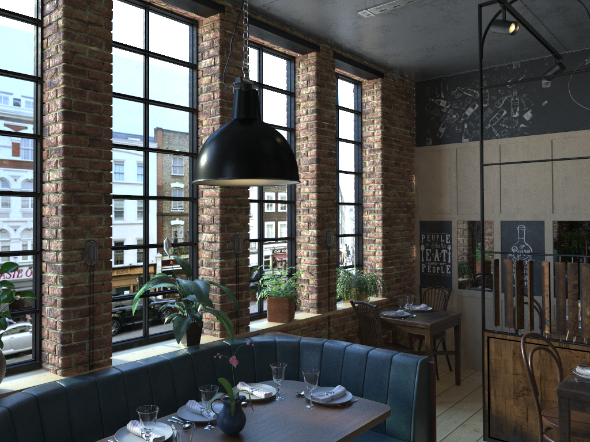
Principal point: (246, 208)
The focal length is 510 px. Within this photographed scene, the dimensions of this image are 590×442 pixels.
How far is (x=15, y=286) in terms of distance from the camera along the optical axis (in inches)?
114

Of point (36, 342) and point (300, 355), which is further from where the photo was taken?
point (300, 355)

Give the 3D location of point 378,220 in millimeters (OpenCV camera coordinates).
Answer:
(1437, 133, 5526)

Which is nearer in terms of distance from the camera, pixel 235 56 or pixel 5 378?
pixel 5 378

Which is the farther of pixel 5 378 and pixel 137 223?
pixel 137 223

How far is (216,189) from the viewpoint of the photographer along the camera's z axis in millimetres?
3751

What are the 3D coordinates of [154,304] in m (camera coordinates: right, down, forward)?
(-0.65, 0.69, 3.62)

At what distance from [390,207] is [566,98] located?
1999mm

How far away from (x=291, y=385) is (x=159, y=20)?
268 centimetres

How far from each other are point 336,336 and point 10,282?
10.2ft

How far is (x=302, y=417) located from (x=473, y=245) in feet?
12.4

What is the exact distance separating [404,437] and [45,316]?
2.24 meters

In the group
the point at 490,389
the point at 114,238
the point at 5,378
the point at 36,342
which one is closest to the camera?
the point at 5,378

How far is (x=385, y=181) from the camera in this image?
554 cm

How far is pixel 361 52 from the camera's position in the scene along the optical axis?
5.02m

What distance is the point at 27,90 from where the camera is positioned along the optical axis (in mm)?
2974

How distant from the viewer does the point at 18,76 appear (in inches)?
114

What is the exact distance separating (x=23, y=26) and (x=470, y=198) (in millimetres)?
4732

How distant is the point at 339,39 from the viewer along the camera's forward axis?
15.2 feet

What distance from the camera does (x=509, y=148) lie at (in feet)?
17.6

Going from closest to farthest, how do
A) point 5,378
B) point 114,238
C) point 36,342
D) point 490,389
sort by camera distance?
point 5,378
point 36,342
point 114,238
point 490,389

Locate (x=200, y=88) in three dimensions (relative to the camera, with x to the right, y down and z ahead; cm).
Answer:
(-36, -91, 387)

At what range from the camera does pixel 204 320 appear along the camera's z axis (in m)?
3.81
